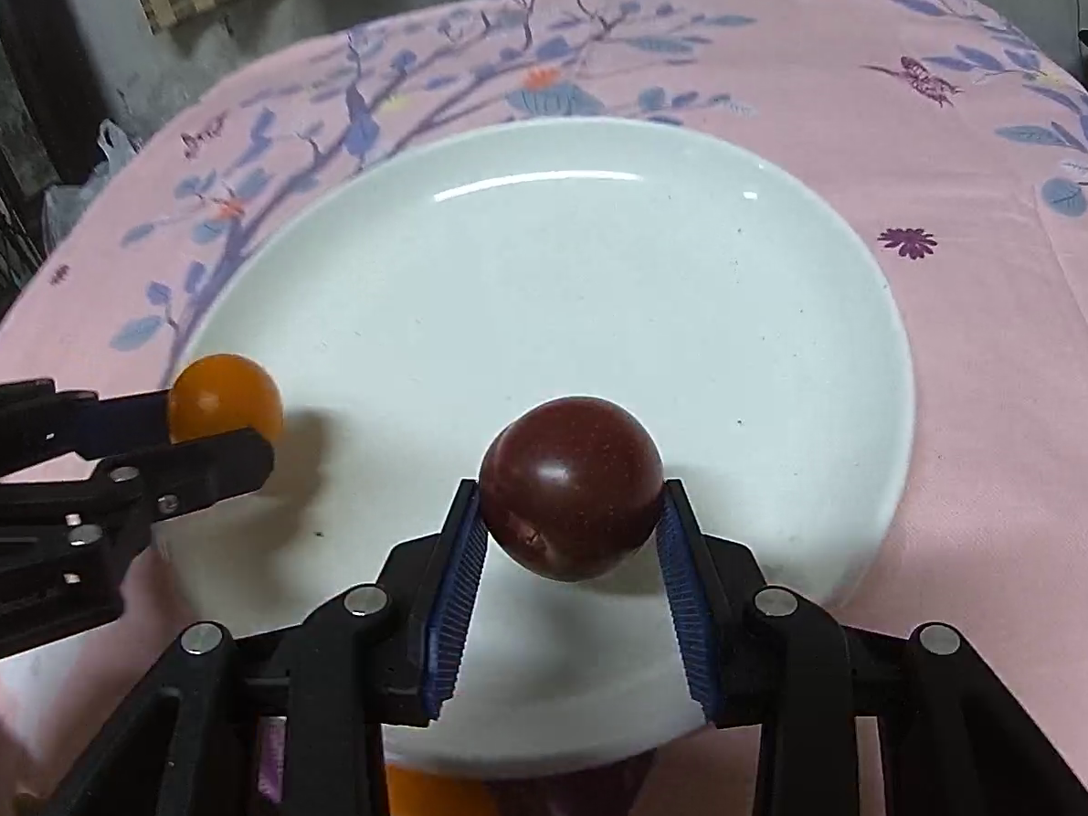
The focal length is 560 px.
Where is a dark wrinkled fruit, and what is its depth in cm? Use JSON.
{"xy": [571, 480], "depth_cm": 9.9}
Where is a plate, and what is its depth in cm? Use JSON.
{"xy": [490, 273], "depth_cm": 22.8}
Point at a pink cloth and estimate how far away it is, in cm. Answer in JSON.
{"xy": [1013, 541], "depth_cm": 12.3}
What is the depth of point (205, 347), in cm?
19.4
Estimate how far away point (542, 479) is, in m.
0.100
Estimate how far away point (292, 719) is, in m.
0.049
